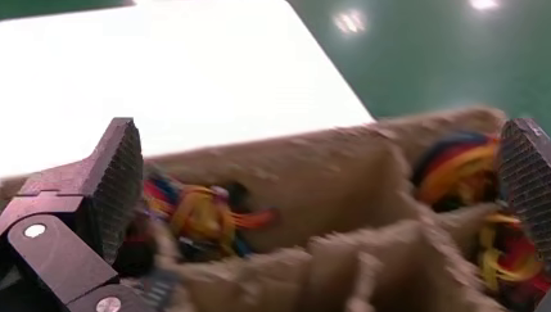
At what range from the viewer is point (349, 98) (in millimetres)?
891

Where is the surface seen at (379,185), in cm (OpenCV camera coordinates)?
(8.6, 2.4, 46.7)

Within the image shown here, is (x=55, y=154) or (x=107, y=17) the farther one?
(x=107, y=17)

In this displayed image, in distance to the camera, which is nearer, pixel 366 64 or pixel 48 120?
pixel 48 120

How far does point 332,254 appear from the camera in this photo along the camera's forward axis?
1.268 feet

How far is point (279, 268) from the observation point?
37.6 centimetres

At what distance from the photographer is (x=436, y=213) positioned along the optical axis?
434 millimetres

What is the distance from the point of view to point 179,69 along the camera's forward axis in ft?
3.017

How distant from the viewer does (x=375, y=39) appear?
7.219 ft

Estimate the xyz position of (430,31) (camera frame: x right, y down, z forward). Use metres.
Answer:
(0.638, -0.512, 2.256)

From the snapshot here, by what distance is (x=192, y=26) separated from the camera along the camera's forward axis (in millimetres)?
1014

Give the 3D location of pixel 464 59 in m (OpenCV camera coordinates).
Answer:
(0.727, -0.371, 2.124)

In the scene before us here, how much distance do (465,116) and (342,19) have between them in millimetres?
1919

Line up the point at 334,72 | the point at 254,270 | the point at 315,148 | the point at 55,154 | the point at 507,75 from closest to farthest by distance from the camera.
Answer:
the point at 254,270 → the point at 315,148 → the point at 55,154 → the point at 334,72 → the point at 507,75

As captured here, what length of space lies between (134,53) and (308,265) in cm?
66.6

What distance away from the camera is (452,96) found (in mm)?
1961

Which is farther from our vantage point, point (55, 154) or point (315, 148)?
point (55, 154)

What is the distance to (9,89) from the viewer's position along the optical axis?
0.858 metres

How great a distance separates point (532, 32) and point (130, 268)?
90.12 inches

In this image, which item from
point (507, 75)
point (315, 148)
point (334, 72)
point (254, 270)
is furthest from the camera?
point (507, 75)

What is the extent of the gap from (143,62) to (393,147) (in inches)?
23.44

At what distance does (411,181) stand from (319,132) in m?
0.084

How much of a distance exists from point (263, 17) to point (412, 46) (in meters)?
1.266
